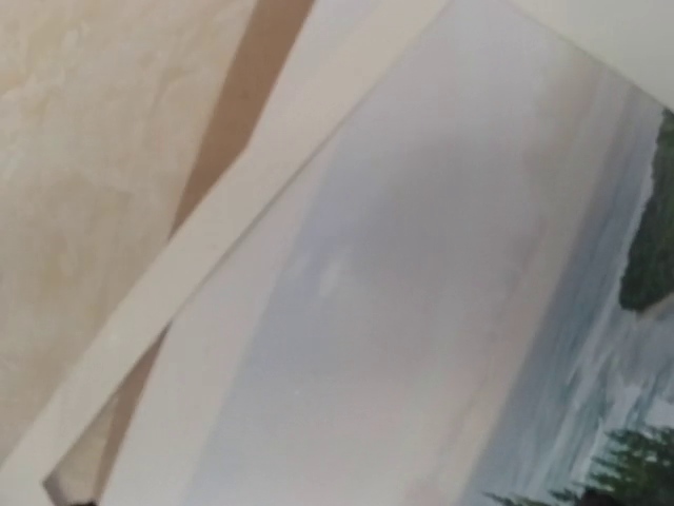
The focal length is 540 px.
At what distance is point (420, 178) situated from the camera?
0.642 feet

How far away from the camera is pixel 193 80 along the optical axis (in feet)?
0.82

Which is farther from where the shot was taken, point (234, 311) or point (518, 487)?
point (234, 311)

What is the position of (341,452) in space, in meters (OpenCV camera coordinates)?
(0.004, 0.073, 0.189)

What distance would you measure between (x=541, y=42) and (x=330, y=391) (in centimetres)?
15.3

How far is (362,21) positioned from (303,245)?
0.321ft

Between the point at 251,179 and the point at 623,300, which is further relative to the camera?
the point at 251,179

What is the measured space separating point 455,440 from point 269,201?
116mm

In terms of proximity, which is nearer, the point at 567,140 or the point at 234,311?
the point at 567,140

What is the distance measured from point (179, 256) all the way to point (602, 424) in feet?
0.59

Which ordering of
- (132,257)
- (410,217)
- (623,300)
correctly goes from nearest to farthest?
(623,300)
(410,217)
(132,257)

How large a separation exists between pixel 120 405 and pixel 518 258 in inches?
7.12

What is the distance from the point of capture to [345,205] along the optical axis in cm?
20.5

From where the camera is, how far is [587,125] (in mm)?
176

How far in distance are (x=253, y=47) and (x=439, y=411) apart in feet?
0.58

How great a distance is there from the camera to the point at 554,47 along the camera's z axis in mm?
185

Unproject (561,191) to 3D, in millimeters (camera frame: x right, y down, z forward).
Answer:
(79, -21, 176)

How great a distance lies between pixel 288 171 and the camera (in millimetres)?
217

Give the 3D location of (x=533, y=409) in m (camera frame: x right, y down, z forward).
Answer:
(0.067, 0.052, 0.168)

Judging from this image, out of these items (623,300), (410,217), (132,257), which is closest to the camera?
(623,300)

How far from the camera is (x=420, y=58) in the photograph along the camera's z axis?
0.668ft

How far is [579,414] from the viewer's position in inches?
6.39

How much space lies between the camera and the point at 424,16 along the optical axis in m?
0.21
